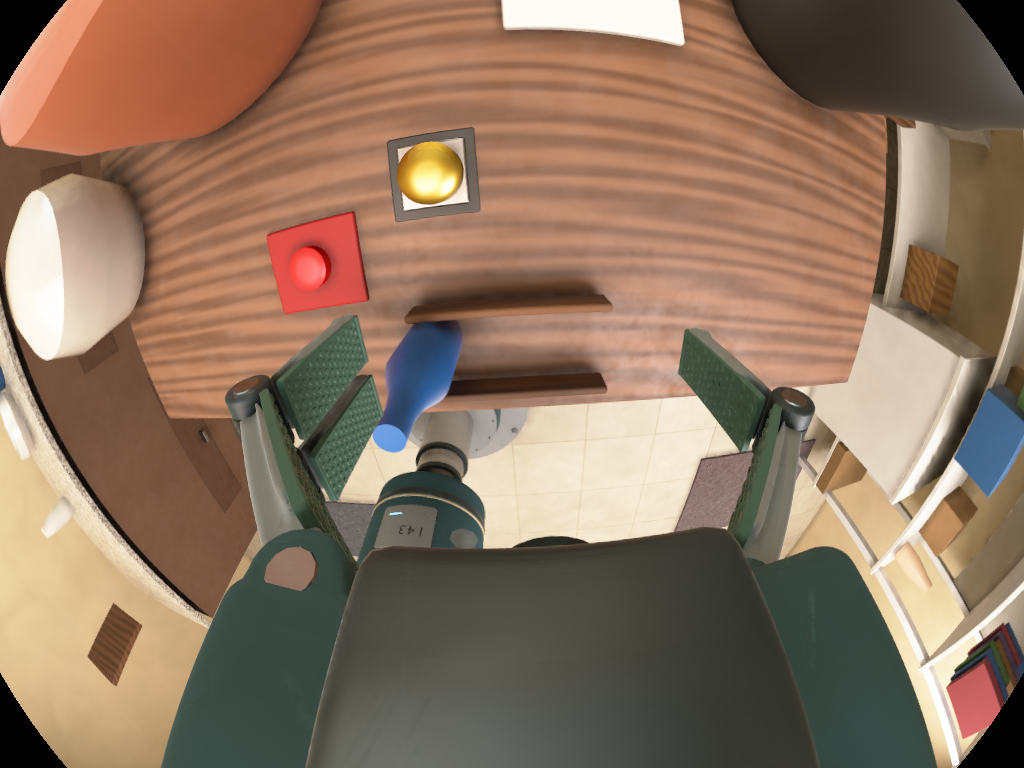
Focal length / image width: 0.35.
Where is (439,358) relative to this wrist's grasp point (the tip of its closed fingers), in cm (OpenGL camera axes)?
(-7.2, 1.0, -13.7)

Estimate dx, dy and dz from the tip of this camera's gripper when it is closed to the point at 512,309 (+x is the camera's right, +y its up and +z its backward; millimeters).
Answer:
(-7, 62, -178)

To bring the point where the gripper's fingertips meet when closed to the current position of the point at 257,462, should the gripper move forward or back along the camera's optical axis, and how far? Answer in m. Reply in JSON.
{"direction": "back", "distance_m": 0.098}

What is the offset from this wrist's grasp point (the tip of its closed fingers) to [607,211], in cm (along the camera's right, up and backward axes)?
(9.7, 17.5, -17.0)

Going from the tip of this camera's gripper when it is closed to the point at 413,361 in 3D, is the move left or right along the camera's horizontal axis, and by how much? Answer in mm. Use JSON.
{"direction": "left", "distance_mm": 92}

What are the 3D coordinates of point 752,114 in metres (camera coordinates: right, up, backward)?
(0.289, 0.324, -0.267)

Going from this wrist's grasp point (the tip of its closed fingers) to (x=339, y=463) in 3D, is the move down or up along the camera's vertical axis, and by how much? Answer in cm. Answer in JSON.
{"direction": "down", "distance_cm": 4.8}

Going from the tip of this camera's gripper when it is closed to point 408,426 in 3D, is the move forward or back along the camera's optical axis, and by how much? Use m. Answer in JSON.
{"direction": "forward", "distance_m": 0.077}

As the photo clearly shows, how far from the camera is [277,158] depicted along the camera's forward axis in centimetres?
29.7

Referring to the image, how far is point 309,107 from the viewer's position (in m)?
0.270

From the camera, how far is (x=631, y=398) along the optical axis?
0.463 m

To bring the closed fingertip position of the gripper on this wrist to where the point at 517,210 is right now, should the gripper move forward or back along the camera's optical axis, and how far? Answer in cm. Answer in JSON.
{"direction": "forward", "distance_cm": 17.1}

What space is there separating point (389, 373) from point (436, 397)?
0.047 meters

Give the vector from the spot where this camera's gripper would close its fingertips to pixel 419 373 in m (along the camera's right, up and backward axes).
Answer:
(-0.085, -0.004, -0.117)

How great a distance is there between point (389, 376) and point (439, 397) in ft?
0.162

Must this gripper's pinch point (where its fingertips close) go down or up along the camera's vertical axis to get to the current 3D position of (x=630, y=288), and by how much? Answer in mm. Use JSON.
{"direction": "up", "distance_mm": 99}

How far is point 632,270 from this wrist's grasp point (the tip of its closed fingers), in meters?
0.268

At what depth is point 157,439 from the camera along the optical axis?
93.7 cm

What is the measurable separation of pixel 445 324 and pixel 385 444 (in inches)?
6.56

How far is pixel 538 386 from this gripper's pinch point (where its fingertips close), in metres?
0.237
